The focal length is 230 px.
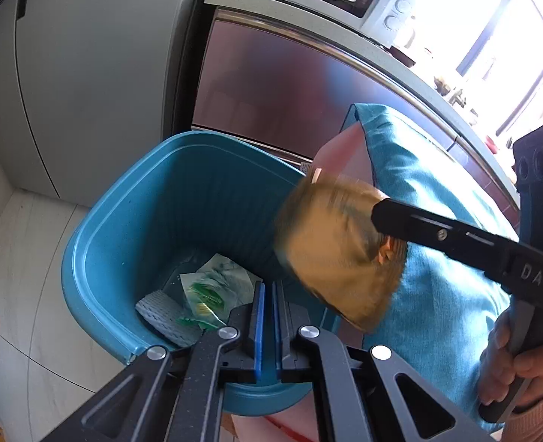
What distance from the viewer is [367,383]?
0.06 metres

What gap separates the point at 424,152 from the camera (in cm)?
26.4

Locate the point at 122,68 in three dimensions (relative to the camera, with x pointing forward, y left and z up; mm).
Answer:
(321, 303, 317)

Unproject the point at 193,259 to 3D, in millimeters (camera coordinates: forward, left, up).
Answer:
(305, 108, -52)

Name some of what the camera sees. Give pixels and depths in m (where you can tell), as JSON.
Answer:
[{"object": "smooth grey refrigerator", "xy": [89, 80]}, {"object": "gold foil snack wrapper", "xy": [335, 256], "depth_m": 0.131}, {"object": "turquoise woven cloth", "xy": [434, 292], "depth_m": 0.120}, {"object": "crumpled clear-and-green printed packet", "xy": [209, 290]}, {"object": "teal plastic trash bin", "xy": [115, 226], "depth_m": 0.155}]

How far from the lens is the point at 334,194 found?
0.14 m

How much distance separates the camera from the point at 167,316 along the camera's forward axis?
0.24 metres

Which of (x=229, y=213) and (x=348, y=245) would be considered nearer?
(x=348, y=245)

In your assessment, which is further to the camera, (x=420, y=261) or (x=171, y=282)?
(x=171, y=282)

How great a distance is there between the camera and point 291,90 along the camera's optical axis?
47.5 cm

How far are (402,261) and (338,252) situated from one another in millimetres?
38

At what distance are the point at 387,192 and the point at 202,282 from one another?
0.23 metres

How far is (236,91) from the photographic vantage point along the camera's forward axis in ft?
1.58

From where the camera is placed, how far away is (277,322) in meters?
0.09

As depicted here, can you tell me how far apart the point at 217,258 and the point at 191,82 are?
1.460 ft

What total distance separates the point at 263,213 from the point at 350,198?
0.13 metres

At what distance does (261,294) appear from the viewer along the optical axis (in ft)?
0.36

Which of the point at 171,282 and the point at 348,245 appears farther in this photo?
the point at 171,282
